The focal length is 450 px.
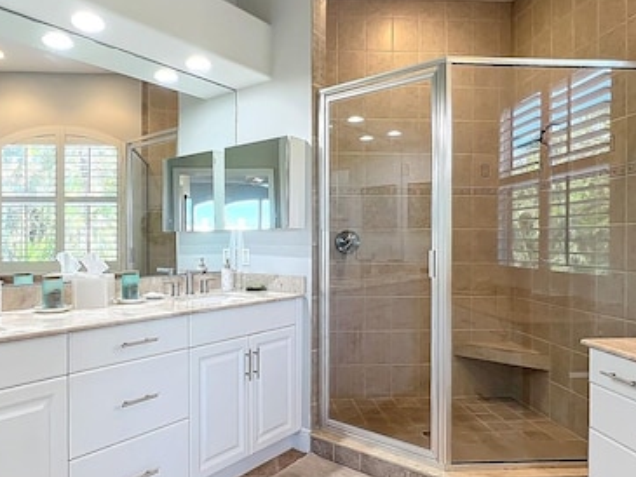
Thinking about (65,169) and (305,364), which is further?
(305,364)

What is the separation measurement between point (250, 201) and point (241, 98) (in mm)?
710

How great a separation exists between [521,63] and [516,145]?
665mm

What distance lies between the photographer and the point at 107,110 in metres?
2.27

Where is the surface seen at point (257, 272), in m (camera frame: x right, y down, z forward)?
(-0.40, 0.21, 2.82)

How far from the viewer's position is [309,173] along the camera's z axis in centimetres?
267

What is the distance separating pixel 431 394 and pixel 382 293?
2.35 ft

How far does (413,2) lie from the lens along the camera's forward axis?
355cm

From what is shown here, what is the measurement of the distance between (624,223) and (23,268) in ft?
9.69

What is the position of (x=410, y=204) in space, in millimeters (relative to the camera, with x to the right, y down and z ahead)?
(533, -201, 2760)

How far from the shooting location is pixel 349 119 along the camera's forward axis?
2.75 m

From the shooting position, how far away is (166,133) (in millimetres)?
2576

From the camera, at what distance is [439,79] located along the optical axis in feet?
7.76

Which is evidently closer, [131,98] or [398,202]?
[131,98]

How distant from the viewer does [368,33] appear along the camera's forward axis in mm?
3504

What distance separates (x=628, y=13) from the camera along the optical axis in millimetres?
2532

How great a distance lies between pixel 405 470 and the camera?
7.36ft

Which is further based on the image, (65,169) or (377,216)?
(377,216)

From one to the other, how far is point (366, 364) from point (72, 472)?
183cm

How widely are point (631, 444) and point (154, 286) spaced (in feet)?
7.43

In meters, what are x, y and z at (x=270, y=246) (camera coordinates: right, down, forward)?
(-0.31, 0.05, 2.79)
